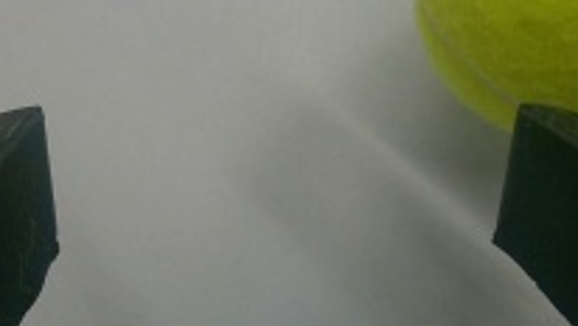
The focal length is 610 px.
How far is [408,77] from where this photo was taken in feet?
0.498

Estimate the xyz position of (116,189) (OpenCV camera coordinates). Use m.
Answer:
(-0.046, 0.007, 0.158)

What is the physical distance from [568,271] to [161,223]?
0.095 meters

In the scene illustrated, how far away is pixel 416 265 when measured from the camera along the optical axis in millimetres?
136

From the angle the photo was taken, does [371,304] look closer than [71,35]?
Yes

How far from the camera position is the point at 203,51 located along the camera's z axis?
167mm

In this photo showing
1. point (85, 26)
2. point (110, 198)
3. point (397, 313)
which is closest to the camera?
point (397, 313)

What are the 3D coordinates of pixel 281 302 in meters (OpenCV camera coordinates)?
(-0.002, 0.031, 0.139)

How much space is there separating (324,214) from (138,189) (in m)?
0.049

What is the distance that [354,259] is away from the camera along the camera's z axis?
13.9 cm

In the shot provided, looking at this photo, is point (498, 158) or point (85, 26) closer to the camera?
point (498, 158)

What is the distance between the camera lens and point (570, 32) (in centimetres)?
9.4

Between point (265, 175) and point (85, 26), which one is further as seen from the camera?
point (85, 26)

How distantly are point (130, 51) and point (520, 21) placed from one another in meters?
0.112

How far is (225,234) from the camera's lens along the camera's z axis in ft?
0.483

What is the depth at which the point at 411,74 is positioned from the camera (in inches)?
5.99

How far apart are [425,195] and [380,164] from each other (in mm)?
13

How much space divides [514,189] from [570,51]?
0.073 feet

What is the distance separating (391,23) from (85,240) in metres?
0.096

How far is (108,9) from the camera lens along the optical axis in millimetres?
180

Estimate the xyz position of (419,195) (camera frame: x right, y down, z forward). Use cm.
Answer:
(2.9, 0.7, 14.1)

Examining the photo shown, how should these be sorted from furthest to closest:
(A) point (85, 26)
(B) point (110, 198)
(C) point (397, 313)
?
(A) point (85, 26) → (B) point (110, 198) → (C) point (397, 313)

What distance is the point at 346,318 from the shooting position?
0.441 ft
